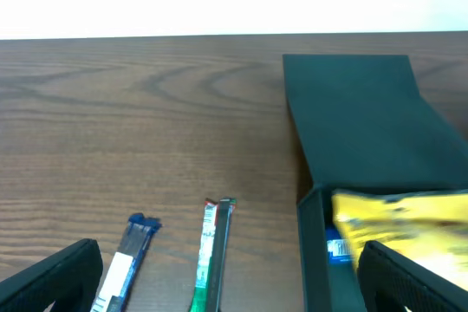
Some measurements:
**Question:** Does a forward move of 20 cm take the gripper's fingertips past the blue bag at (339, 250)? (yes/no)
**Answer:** Yes

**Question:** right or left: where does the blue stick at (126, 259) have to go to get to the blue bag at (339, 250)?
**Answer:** Right

